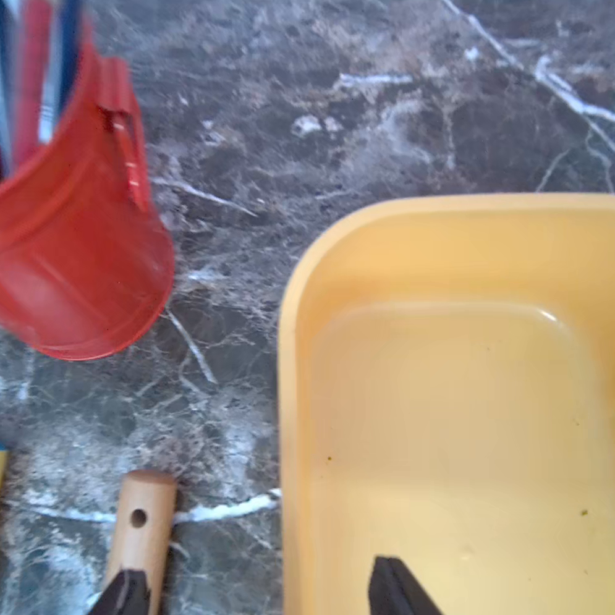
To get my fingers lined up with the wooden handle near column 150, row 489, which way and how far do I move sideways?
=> 4.4 centimeters left.
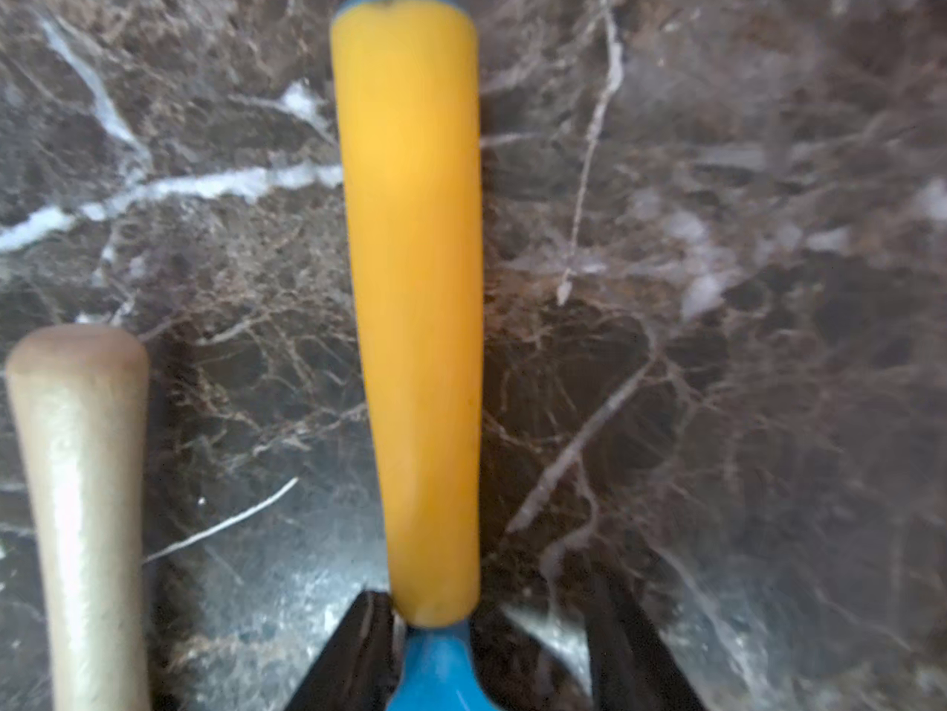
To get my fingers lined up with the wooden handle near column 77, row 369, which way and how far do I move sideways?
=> 7.8 centimeters left.
